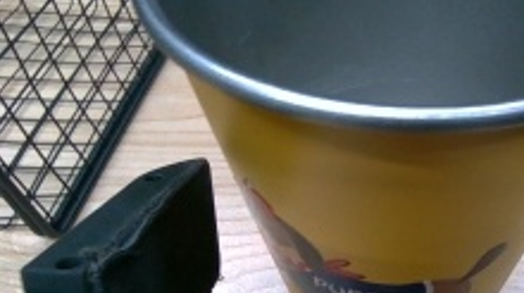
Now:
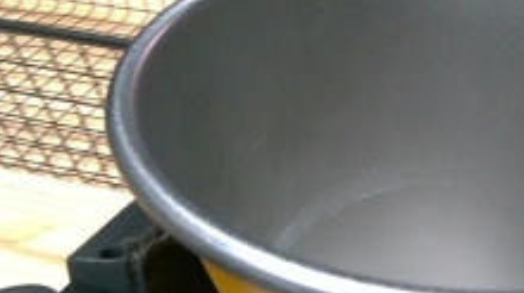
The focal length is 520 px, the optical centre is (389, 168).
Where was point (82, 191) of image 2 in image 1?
out of view
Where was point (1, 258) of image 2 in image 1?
out of view
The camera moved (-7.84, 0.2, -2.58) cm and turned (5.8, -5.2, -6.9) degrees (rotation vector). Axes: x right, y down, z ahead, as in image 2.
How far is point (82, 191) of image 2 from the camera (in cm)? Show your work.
Match in image 1: out of view, so can't triangulate
Depth ≈ 22.1 cm
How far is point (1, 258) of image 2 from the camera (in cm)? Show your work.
Match in image 1: out of view, so can't triangulate
Depth ≈ 19.5 cm
